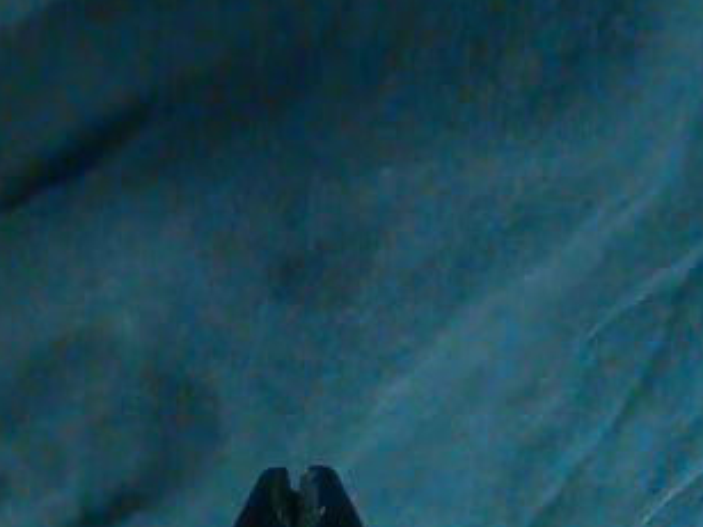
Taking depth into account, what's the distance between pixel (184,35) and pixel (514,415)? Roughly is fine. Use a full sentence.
The distance of pixel (184,35) from pixel (514,415) is about 9 centimetres.
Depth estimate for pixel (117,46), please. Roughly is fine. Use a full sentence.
The depth at pixel (117,46) is 12 centimetres.
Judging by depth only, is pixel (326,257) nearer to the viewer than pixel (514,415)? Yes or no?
yes
